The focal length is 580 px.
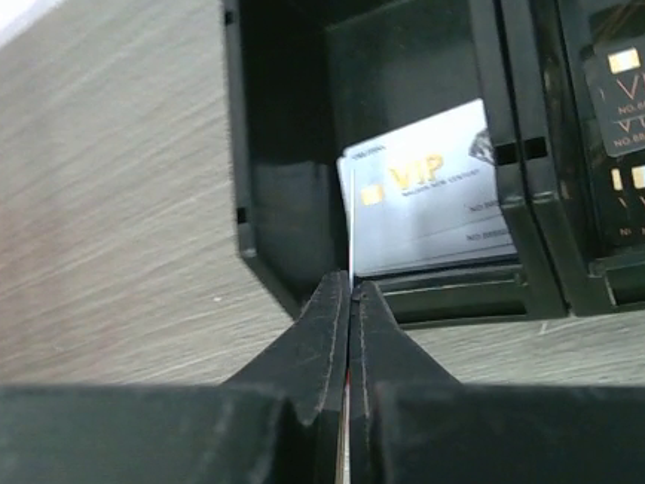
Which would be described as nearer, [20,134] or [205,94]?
[205,94]

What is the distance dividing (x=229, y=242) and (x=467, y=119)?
0.527 ft

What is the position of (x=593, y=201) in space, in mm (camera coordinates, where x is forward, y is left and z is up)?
(231, -111, 17)

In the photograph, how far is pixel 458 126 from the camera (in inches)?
10.36

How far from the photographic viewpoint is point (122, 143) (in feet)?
1.344

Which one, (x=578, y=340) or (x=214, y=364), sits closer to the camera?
(x=578, y=340)

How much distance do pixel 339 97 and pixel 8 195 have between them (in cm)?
31.4

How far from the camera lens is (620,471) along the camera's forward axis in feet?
0.102

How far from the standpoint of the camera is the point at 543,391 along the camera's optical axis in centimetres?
3.4

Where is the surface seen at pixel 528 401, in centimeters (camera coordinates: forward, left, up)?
(3.4, -1.2, -0.9)

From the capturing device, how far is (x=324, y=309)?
0.390ft

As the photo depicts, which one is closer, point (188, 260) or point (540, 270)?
point (540, 270)

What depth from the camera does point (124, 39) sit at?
0.417m

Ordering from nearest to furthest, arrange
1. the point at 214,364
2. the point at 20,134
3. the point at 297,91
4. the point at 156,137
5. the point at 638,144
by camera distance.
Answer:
1. the point at 638,144
2. the point at 297,91
3. the point at 214,364
4. the point at 156,137
5. the point at 20,134

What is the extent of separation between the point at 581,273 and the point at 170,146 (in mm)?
276

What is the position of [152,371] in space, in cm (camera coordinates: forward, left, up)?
(37.7, 10.7, -8.2)

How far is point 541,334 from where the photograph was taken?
9.84 inches

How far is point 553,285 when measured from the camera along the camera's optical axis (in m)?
0.206

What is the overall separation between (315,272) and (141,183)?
17.8 centimetres

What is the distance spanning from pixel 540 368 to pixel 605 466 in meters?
0.237

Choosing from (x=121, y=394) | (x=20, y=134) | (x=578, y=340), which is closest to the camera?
(x=121, y=394)

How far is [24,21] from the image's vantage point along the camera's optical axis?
1.601 feet

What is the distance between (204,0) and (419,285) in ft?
0.832
